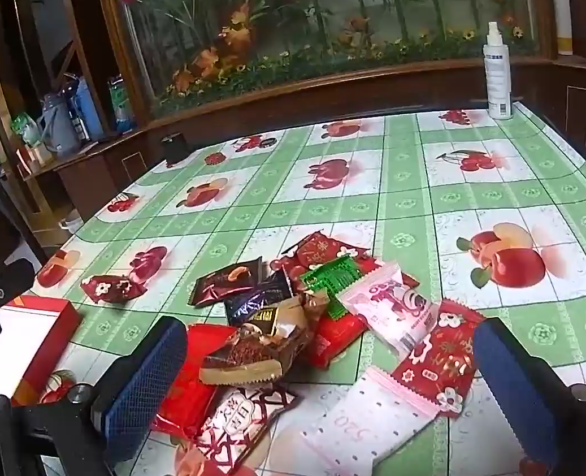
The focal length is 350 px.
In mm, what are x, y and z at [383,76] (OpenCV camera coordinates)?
(326, -596, 1156)

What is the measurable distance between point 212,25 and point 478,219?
4.469ft

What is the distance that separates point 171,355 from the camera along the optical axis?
0.10m

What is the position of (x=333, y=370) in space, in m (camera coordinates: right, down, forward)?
(0.027, 0.092, 0.229)

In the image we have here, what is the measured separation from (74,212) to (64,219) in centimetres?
9.1

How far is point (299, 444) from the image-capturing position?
7.37 inches

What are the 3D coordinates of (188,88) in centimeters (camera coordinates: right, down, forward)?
(-48.0, -65.4, 140.2)

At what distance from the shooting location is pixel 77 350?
1.008ft

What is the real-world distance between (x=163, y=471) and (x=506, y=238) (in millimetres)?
340

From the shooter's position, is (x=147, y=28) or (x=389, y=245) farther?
(x=147, y=28)

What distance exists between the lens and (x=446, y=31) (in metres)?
1.08

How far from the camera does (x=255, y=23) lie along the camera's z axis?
1.19m

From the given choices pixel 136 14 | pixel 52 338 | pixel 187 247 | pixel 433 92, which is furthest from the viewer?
pixel 136 14

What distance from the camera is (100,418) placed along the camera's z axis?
0.207ft

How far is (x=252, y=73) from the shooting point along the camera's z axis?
1333 mm

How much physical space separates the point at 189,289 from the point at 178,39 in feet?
4.55

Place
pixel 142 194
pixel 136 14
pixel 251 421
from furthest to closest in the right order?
1. pixel 136 14
2. pixel 142 194
3. pixel 251 421

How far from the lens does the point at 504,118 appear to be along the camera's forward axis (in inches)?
19.66

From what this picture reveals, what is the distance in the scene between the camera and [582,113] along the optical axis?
3.103 ft

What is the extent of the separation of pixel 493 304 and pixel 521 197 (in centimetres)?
16.5

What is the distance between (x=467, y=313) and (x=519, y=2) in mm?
1412

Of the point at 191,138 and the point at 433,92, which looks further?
the point at 191,138

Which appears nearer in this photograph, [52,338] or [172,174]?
[52,338]
